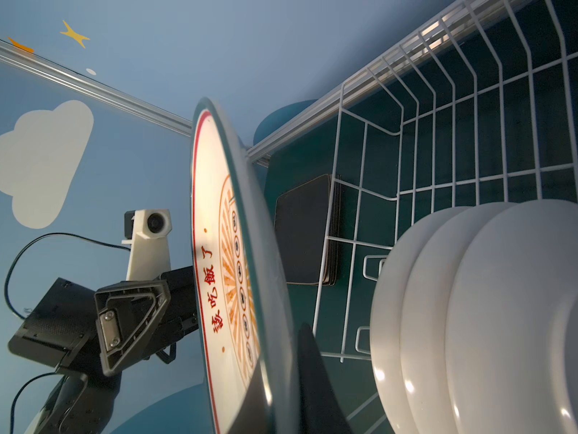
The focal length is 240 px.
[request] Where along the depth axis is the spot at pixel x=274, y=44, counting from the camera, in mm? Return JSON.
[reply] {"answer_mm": 421}
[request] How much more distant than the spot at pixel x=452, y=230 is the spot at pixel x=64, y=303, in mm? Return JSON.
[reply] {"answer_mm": 78}
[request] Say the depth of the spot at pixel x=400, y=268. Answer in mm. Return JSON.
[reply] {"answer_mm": 188}
